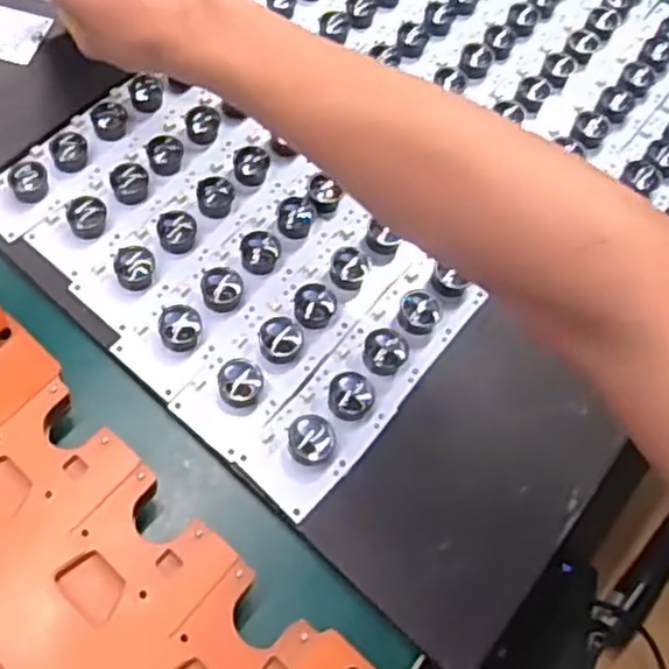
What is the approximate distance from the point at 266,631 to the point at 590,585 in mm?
675

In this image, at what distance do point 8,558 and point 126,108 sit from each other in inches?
11.15

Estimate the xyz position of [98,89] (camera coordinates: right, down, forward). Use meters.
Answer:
(-0.154, -0.160, 0.475)

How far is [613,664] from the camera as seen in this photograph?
0.94m

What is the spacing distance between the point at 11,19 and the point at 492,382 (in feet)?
1.27

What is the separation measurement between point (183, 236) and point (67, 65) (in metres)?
0.15

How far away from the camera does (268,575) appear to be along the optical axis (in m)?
0.38

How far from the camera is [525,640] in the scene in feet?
2.98

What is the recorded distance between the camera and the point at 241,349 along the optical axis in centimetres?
42.1

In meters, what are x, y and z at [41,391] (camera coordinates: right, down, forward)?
(-0.142, 0.027, 0.362)

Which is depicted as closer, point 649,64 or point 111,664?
point 111,664

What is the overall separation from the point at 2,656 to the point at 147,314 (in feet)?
0.58

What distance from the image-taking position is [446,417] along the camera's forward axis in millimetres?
425

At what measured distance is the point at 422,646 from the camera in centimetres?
38.1

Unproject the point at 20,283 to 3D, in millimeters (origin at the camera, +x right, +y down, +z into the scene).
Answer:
(-177, -29, 415)

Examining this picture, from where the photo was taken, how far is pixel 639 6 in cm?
61.1

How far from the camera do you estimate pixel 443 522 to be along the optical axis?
40.4cm

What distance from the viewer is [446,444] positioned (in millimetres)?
418

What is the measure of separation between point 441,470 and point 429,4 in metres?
0.34
